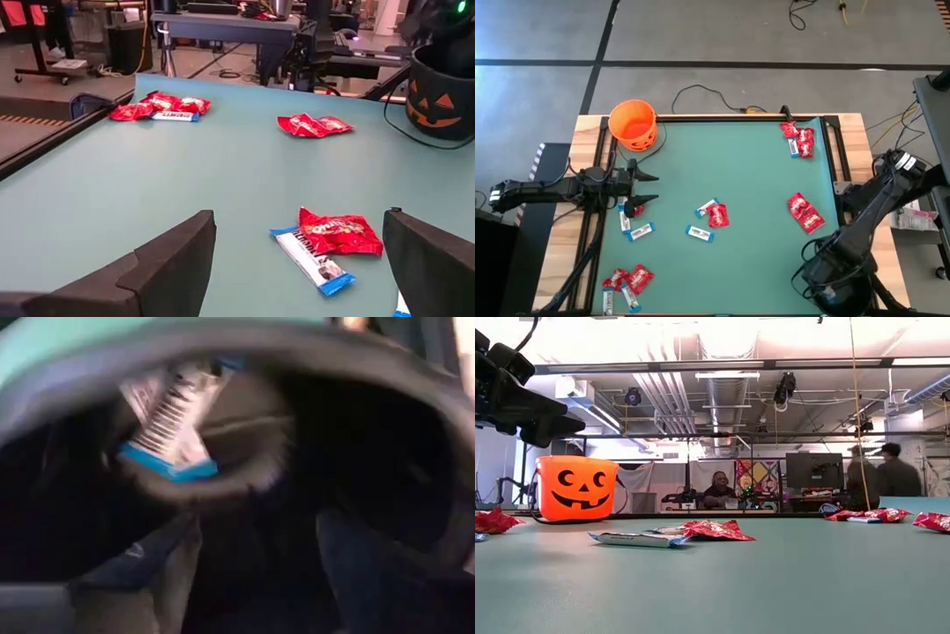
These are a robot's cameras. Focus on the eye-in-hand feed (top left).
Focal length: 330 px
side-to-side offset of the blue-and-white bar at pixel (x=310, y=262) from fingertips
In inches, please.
Roughly 1.0 in right for the blue-and-white bar at pixel (x=310, y=262).
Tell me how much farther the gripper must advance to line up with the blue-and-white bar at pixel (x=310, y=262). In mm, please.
About 156 mm, forward only.
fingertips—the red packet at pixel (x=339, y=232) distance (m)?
About 0.233 m.
